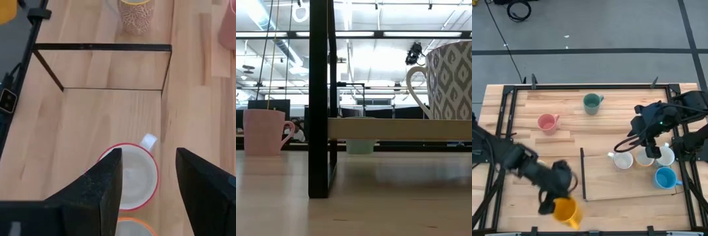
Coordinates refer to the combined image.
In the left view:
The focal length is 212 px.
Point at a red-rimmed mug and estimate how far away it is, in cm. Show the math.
Location: (129, 176)
Edge pixels: (125, 143), (149, 200)
Apparent size = √((149 - 125)² + (200 - 143)²) = 62 px
Real size ≈ 7.8 cm
Depth = focal length · real size / apparent size = 212 · 7.8 / 62 = 26.7 cm
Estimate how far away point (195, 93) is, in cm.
46.2
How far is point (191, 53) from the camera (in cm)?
49.5
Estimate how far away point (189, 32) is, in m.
0.513
